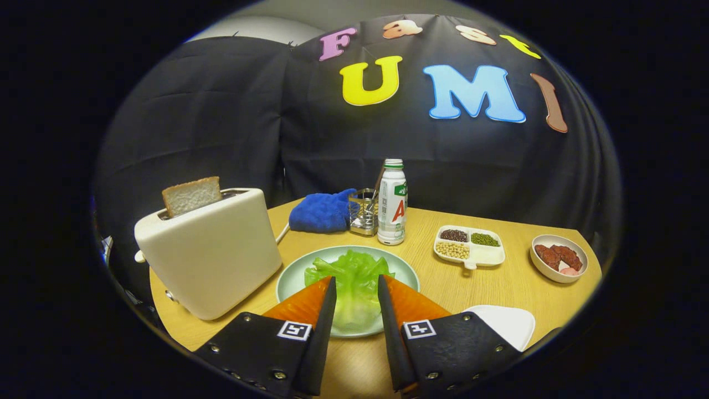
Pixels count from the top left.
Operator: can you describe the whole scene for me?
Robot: a two-fingered gripper with orange tips reaches over a wooden table, with a plate of green lettuce in front of it. around the plate are a white toaster with a slice of bread in it, a blue cloth, a white bottle, a divided dish of small foods and a bowl with reddish pieces in it. behind the table hangs a black curtain with big colorful letters on it.
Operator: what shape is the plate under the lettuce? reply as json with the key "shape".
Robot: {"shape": "round"}
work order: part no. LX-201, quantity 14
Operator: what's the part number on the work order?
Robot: the part number is LX-201.
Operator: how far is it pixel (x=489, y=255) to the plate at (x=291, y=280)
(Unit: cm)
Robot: 36.7 centimeters
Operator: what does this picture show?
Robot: it shows a robot-style gripper over a table set with food, a toaster and a bottle, in front of a black curtain.
